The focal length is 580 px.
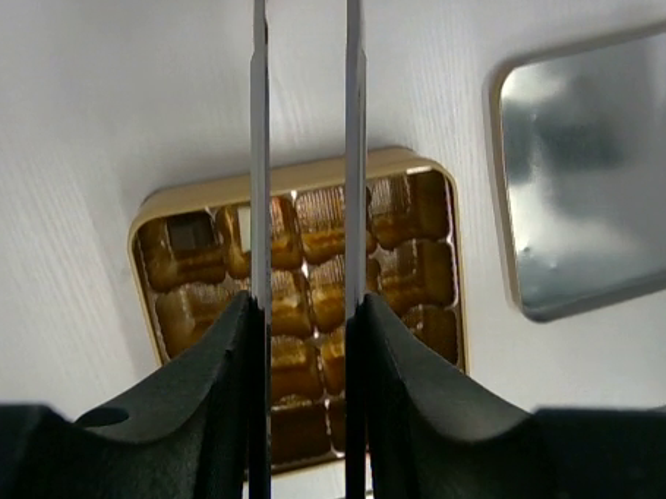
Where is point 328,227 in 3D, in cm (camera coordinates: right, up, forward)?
(-0.3, 1.3, 33.3)

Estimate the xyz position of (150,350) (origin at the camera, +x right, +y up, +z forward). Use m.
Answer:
(-0.121, -0.066, 0.378)

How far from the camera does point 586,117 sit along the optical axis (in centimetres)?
38.2

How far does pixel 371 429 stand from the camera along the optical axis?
0.103 metres

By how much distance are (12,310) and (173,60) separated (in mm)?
184

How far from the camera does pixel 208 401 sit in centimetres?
7.9

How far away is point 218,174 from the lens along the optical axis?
349 millimetres

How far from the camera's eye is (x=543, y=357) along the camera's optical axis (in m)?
0.440

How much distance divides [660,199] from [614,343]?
4.51 inches

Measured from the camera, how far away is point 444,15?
34.3 centimetres

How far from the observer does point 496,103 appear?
0.361 m

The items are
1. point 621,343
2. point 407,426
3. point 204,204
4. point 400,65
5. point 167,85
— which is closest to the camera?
point 407,426

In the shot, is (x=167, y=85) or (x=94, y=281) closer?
(x=167, y=85)

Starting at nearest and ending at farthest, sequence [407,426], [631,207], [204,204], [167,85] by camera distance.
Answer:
[407,426] < [204,204] < [167,85] < [631,207]

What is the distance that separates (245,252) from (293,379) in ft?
0.272

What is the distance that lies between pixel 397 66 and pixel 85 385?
0.944 feet

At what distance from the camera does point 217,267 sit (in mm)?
336

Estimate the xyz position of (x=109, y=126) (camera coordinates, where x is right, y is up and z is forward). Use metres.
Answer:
(-0.130, 0.071, 0.328)

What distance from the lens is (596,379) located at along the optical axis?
45.6 centimetres

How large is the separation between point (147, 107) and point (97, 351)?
162 mm

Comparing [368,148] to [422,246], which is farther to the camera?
[368,148]

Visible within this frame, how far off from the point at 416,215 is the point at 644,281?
0.216 metres

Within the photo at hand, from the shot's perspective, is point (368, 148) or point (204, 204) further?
point (368, 148)
